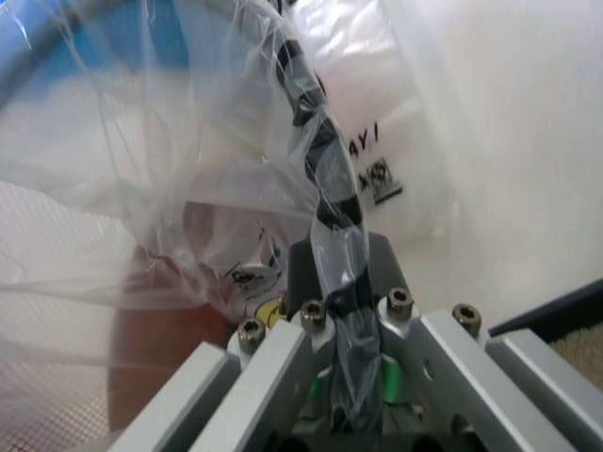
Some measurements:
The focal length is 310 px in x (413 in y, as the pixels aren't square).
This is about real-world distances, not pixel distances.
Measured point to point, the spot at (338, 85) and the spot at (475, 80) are 6 inches apart.
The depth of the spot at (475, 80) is 13 inches.
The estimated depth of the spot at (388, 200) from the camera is 15 inches.
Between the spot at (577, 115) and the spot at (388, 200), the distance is 8 inches.
